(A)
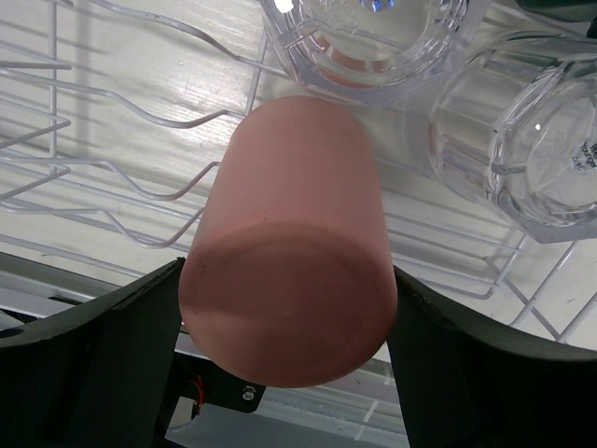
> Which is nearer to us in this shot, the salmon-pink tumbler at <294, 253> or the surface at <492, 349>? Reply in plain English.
The surface at <492, 349> is nearer.
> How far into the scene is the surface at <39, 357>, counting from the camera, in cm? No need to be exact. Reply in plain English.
The camera is 6 centimeters from the surface at <39, 357>.
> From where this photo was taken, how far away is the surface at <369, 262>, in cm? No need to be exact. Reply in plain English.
Maybe 9 centimeters.
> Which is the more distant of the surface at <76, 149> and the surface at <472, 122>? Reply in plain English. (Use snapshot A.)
The surface at <76, 149> is the farther one.
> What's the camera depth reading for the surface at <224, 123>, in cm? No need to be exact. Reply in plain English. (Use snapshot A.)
Its depth is about 23 centimeters.
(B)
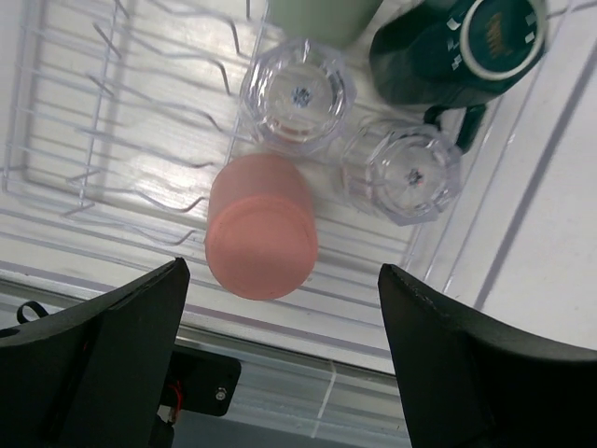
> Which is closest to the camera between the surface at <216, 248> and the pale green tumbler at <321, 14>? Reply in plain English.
The nearer one is the surface at <216, 248>.
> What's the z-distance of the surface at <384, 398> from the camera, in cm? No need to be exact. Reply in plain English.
Around 42 centimeters.
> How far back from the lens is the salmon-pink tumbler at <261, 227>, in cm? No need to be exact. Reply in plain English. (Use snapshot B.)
The salmon-pink tumbler at <261, 227> sits about 19 centimeters away.
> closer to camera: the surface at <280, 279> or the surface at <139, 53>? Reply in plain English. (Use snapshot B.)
That's the surface at <280, 279>.
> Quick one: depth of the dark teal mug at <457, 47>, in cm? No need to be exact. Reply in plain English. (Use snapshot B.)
That's 20 centimeters.
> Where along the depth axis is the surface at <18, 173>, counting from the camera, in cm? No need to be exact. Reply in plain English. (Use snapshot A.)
25 centimeters from the camera.
